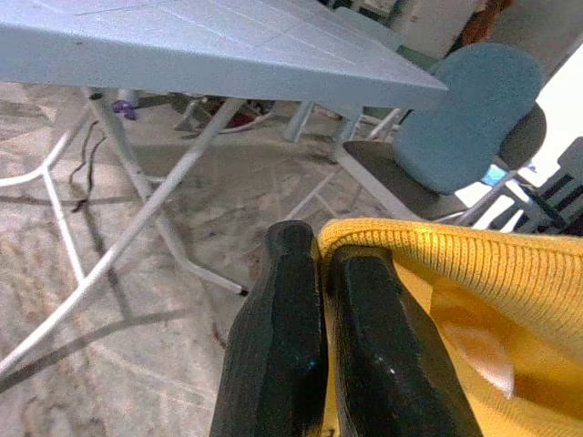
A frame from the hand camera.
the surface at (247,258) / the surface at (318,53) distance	76.8 cm.
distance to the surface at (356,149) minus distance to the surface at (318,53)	61.8 cm.
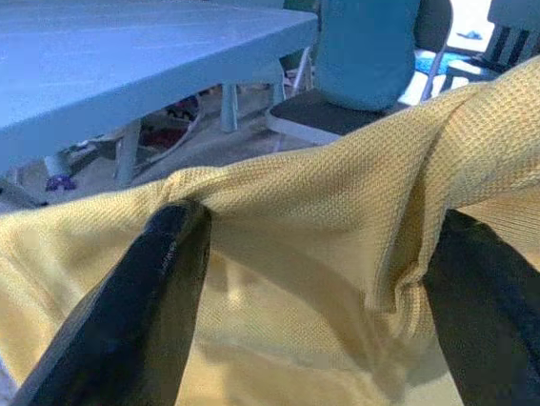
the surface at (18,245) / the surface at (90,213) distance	3.0 cm.
